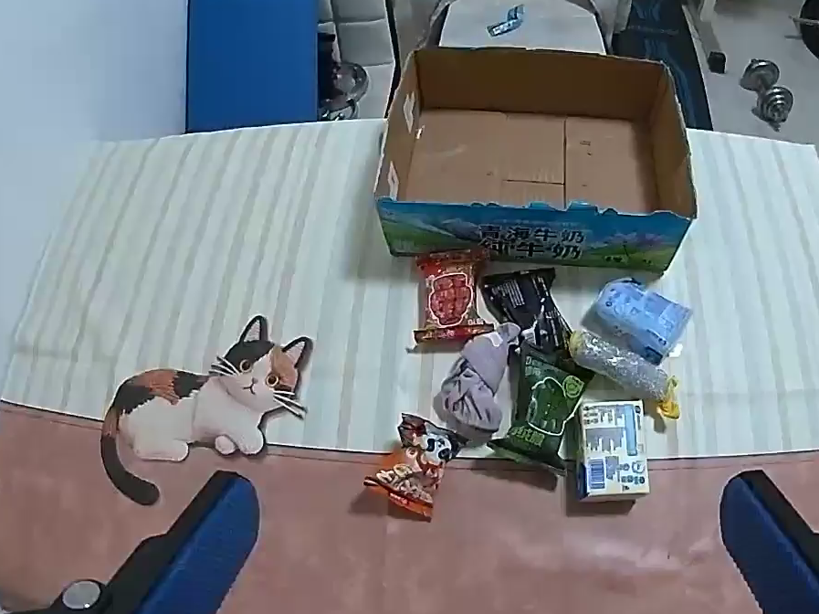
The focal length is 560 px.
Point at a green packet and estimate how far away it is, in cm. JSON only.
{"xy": [548, 388], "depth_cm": 51.7}
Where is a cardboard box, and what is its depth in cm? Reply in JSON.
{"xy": [518, 153], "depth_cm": 68.4}
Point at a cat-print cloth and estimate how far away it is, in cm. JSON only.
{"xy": [183, 236], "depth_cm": 64.4}
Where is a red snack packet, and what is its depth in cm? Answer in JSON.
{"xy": [451, 272], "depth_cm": 58.9}
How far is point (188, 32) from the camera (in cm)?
91.7
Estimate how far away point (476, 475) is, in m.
0.522
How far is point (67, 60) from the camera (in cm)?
60.6
